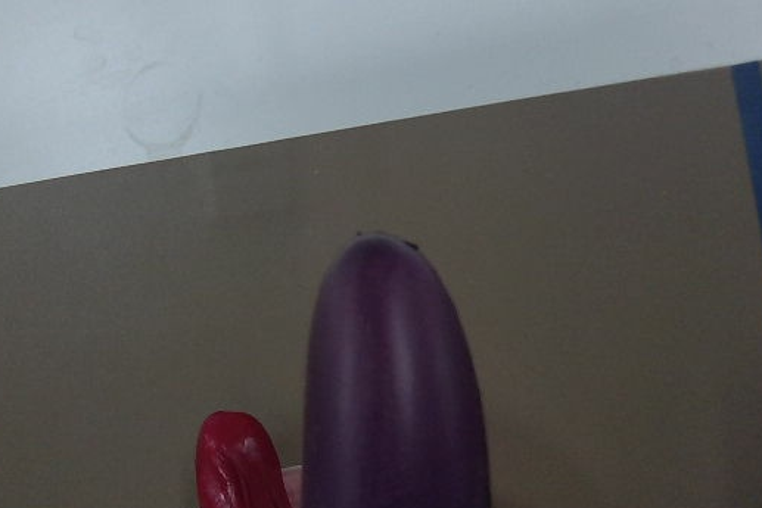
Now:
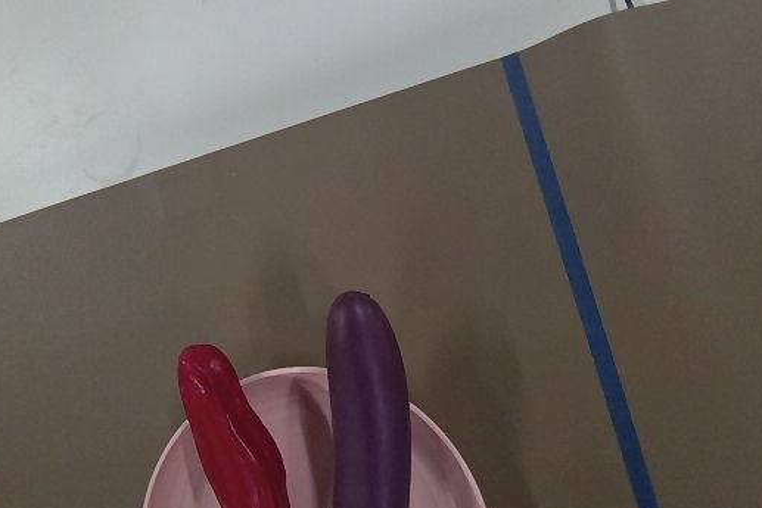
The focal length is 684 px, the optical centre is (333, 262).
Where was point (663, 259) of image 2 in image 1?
out of view
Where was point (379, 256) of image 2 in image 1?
[504, 321]
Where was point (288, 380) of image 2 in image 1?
hidden
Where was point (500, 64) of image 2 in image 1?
[728, 74]
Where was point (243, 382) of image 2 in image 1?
[287, 470]
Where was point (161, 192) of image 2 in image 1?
[216, 180]
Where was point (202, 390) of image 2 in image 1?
[225, 481]
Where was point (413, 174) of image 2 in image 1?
[572, 212]
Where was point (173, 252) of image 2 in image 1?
[219, 263]
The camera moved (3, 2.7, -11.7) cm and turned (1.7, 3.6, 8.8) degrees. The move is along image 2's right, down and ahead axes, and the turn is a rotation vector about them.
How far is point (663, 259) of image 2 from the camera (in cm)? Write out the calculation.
Match in image 1: out of view, so can't triangulate
Depth ≈ 36.9 cm
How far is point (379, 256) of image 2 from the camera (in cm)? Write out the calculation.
Match in image 1: (504, 321)
Lens distortion: small
Without the rotation = (504, 321) rotated by (-1.7, -3.6, -8.8) degrees = (468, 317)
Parallax in x = 468 − 379 = 89 px
Pixels from centre = 468 − 333 = 135 px
Depth = (focal length × move right − pixels from centre × move ahead) ÷ parallax = (684 × 3 − 135 × (-11.7)) ÷ 89 = (2052 − (-1579.5)) ÷ 89 = 3631.5 ÷ 89 = 40.8 cm
